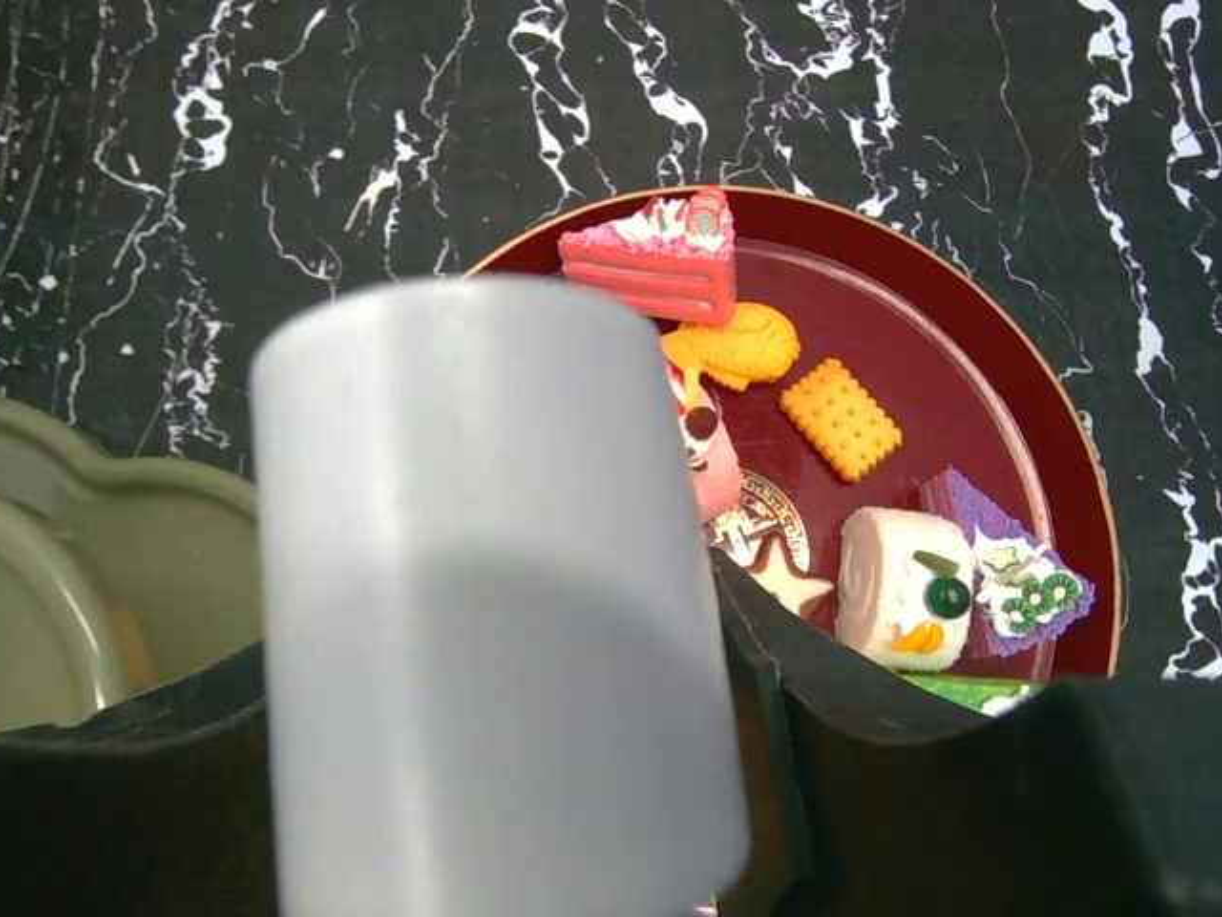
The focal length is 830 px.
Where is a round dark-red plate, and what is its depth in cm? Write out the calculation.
Location: (890, 314)
Endpoints: (796, 509), (1036, 354)
Span in the image = sqrt((1036 - 796)^2 + (509 - 354)^2) = 286 px
Physical span ≈ 11.9 cm
Depth = focal length * physical span / span in the image = 830 * 11.9 / 286 = 34.5 cm
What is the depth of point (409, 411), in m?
0.081
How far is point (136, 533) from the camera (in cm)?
32.8
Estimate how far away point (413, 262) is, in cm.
36.6
